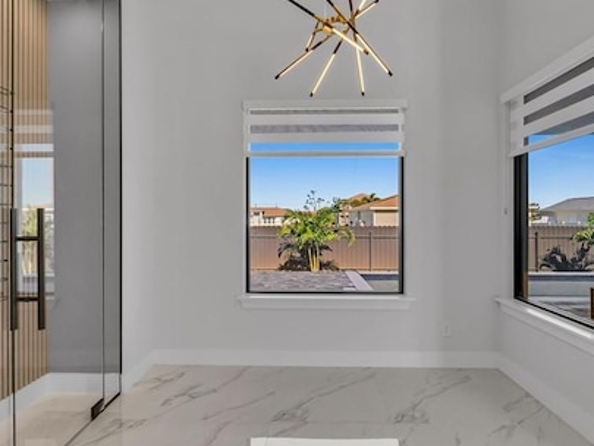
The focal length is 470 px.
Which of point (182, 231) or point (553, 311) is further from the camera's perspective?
point (182, 231)

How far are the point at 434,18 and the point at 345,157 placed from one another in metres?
1.29

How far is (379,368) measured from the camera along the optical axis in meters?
3.72

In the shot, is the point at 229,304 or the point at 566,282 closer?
the point at 566,282

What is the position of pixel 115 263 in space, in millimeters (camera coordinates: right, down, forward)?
(-1178, 260, 3073)

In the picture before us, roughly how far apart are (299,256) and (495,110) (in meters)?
1.93

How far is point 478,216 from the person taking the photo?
370cm

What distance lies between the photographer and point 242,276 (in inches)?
151

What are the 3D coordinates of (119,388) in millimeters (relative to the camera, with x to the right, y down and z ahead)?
(-1182, 1097, 3172)

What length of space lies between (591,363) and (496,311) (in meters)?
1.15

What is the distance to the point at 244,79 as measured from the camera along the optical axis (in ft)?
12.3

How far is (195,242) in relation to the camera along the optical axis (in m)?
3.82

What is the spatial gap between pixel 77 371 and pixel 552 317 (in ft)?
9.40

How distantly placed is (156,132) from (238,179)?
2.41 ft

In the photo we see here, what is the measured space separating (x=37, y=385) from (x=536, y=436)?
257 centimetres

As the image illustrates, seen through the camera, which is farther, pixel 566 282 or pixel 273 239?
pixel 273 239

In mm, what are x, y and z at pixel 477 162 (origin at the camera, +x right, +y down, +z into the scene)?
(1412, -478, 3687)

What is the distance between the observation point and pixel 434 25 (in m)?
3.69

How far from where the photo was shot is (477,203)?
3.70 metres

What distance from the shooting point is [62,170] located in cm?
247

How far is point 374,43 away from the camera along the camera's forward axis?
3.71m
